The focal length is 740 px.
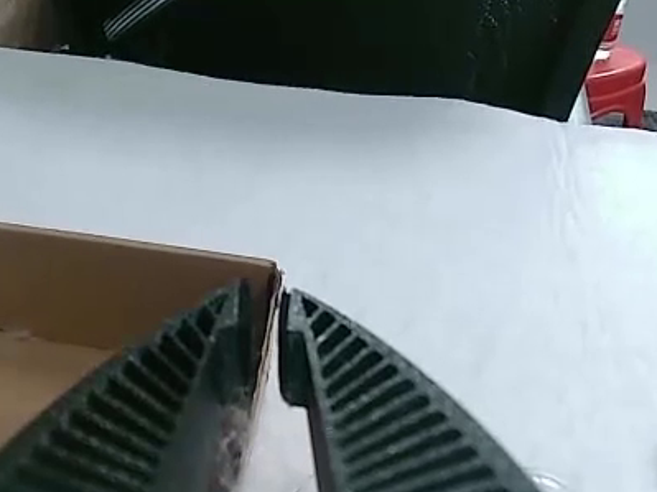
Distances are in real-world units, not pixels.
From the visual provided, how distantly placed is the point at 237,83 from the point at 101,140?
10.7 cm

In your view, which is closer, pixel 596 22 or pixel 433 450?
pixel 433 450

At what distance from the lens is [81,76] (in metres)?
0.457

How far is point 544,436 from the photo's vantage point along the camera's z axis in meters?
0.278

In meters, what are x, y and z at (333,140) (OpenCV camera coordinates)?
(0.003, -0.061, 0.429)

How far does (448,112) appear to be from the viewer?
18.43 inches

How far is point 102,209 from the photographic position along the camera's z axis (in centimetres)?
35.5

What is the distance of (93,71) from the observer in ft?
1.520

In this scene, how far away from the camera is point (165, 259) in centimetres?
25.1

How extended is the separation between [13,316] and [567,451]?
0.692 ft

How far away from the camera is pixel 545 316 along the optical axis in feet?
1.080

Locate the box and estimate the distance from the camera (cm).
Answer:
(81, 262), 25.8 cm

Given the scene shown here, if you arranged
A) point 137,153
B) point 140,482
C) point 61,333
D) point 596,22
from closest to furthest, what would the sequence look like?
point 140,482 < point 61,333 < point 137,153 < point 596,22

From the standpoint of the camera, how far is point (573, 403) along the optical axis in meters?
0.292

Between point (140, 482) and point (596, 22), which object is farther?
point (596, 22)

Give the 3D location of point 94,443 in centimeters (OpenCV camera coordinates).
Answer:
(-2.9, 2.5, 9.3)

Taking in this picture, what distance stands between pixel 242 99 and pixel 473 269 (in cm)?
18.9

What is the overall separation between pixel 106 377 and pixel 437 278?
24.6cm
